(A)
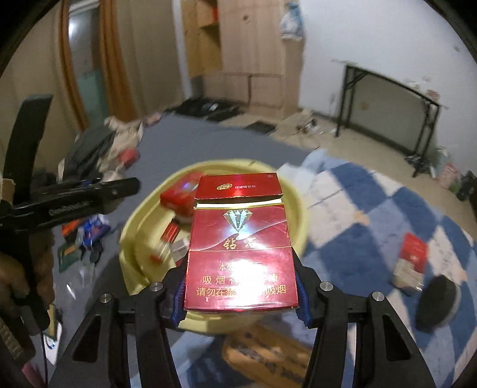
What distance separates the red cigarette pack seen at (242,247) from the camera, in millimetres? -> 94
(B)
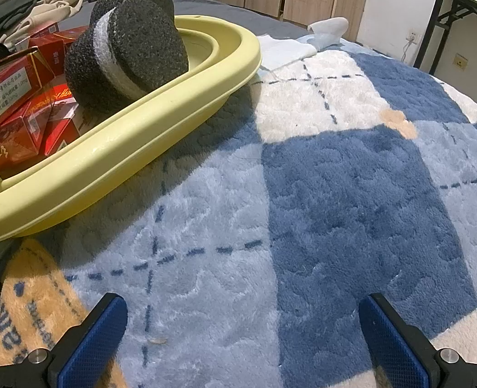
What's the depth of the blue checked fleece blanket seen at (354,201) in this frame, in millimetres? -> 141
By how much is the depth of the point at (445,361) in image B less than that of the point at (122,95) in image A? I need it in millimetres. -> 1289
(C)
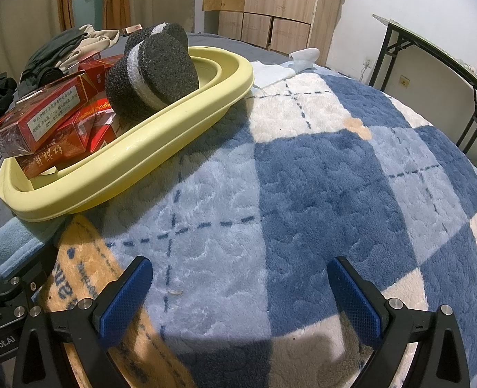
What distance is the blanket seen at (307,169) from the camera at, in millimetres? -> 151
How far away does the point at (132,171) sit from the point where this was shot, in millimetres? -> 111
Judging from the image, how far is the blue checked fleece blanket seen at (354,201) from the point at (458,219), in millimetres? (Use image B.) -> 72
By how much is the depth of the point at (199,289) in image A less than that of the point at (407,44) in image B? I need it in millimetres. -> 1353
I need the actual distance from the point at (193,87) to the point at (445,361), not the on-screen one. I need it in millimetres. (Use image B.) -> 155
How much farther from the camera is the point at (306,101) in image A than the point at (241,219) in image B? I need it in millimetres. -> 1644
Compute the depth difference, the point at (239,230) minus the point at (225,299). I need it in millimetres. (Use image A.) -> 22
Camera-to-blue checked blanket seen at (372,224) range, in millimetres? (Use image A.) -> 265
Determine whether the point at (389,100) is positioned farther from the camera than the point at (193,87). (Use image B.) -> Yep
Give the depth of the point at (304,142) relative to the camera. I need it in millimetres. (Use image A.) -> 1380
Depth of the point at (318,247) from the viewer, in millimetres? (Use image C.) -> 117
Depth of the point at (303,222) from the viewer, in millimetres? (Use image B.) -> 135
